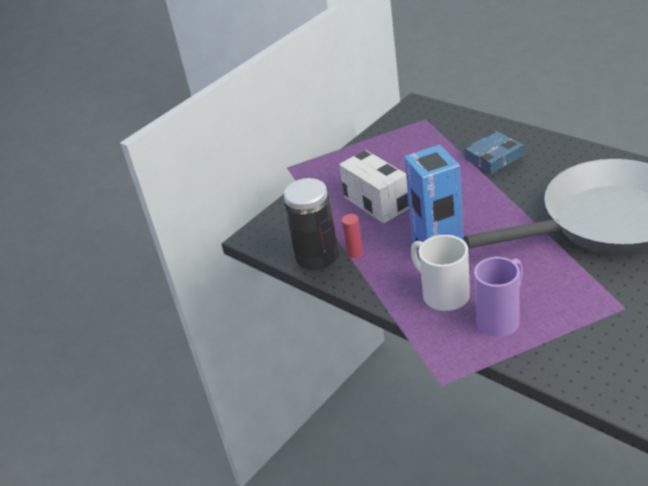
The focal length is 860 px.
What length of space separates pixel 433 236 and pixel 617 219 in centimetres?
33.1

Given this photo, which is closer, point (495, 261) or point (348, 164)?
point (495, 261)

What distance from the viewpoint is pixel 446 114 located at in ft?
6.05

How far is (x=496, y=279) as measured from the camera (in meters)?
1.33

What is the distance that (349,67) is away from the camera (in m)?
2.68

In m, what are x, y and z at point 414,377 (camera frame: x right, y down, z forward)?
(0.261, 0.390, 2.494)

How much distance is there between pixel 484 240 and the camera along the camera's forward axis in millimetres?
1408

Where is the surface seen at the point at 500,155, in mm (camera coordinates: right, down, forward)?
(339, -167, 1651)

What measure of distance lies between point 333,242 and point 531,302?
1.146 ft

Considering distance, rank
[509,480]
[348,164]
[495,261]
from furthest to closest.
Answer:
[509,480]
[348,164]
[495,261]

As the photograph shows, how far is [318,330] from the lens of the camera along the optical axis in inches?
91.46

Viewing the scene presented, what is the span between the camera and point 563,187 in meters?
1.55

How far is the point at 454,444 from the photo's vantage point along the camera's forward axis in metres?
2.29

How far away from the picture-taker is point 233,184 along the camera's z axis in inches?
73.70

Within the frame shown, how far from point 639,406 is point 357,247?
538 mm

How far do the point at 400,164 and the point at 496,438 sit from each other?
934 mm

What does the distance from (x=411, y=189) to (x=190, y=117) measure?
0.52 meters

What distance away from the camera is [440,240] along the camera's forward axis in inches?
54.64

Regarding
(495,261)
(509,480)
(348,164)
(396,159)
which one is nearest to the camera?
(495,261)

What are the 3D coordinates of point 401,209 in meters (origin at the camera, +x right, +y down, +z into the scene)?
(0.144, -0.062, 1.596)

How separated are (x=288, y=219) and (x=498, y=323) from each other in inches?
15.41
